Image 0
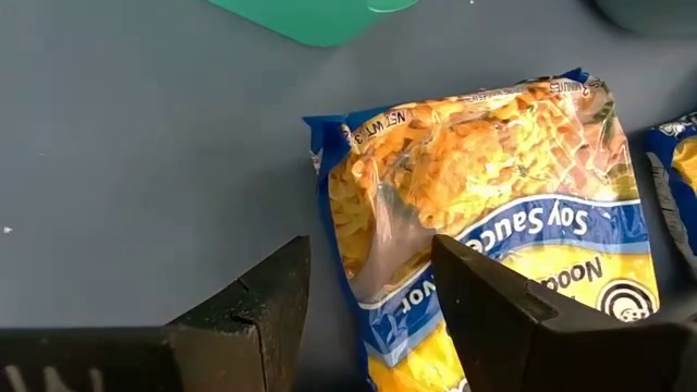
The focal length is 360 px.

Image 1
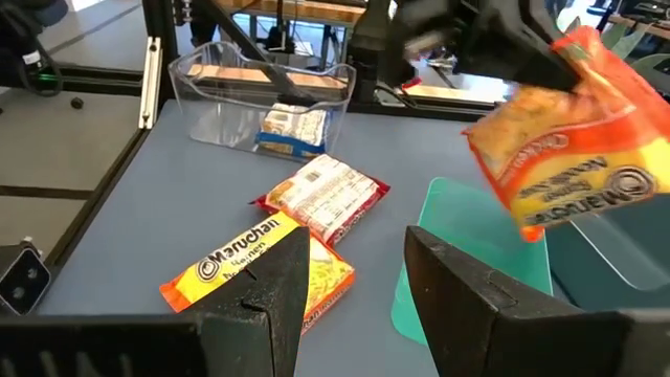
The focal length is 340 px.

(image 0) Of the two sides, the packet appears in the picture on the right.
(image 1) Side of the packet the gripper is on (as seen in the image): left
